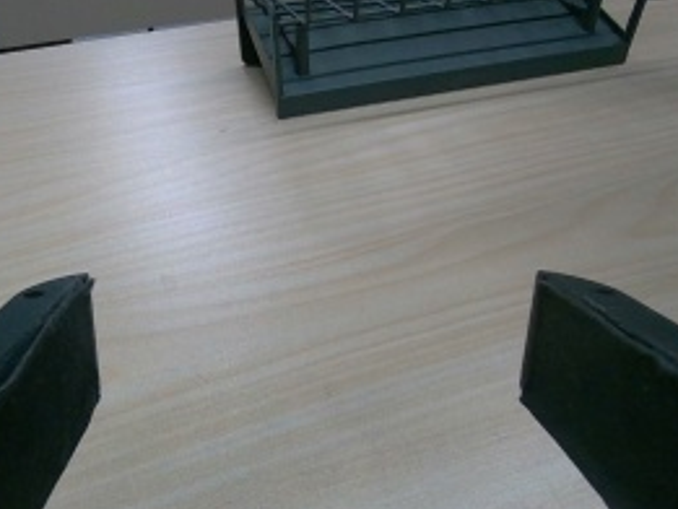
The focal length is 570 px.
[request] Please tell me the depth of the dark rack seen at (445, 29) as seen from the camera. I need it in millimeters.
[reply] 360 millimeters
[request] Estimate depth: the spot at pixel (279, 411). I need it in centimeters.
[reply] 16.6 centimeters
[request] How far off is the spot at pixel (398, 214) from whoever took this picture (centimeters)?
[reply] 24.9 centimeters
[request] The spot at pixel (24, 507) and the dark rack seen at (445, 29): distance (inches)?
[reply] 14.0 inches
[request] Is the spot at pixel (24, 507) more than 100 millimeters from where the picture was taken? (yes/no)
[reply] No
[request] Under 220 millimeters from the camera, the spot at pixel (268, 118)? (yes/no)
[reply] No
